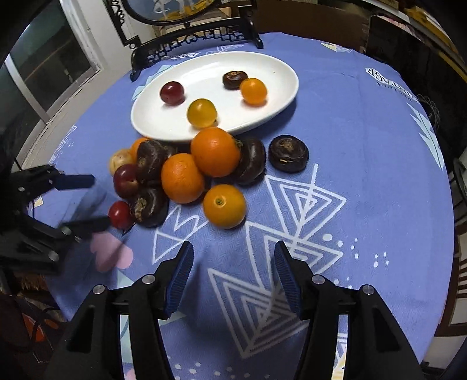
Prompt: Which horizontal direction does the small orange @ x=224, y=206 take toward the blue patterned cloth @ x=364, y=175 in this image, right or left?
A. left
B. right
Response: B

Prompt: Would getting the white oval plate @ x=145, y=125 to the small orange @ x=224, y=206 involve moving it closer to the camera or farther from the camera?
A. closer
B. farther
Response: A

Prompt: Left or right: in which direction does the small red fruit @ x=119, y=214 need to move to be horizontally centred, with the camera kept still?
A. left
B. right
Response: B

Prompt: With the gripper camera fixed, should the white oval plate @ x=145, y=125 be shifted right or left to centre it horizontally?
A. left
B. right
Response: B

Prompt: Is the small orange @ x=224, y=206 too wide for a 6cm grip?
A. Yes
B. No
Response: B

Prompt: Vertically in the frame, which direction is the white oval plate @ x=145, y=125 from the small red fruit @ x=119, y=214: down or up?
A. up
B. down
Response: A

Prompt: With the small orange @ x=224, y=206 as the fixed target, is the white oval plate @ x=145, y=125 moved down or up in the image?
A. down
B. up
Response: A

